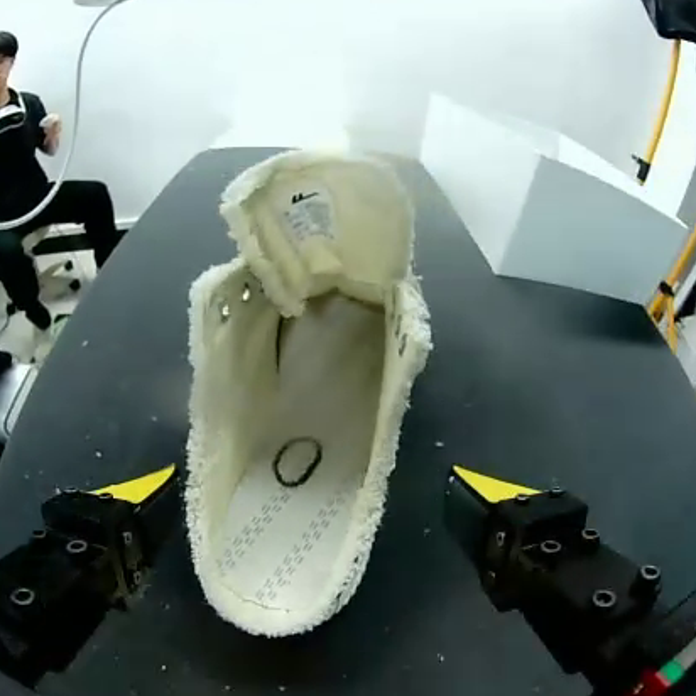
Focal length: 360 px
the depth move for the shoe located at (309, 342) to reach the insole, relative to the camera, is closer
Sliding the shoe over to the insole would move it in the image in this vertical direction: down.
